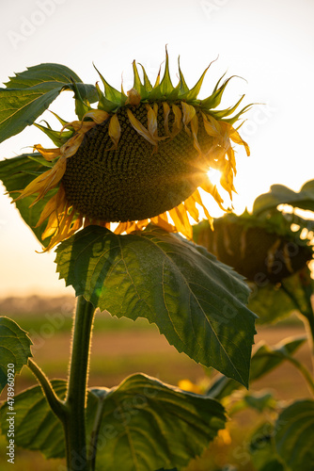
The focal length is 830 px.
<question>Looking at the dark seed disc at (133, 171), how wide is it? (Unit: meters) Digits only.</question>
<answer>0.16</answer>
<question>What's the distance to the sunflower at (137, 158) from the camera position? (Unit: meters) Digits only.</question>
<answer>0.86</answer>
<question>For the log: distance between the green leaf at (164, 292) and the sunflower at (137, 158)? (Unit: meters) Digits only.</question>
<answer>0.14</answer>
<question>Distance, the drooping petal at (140, 128) to the dark seed disc at (133, 171)? (Unit: meters) Digits only.</question>
<answer>0.05</answer>
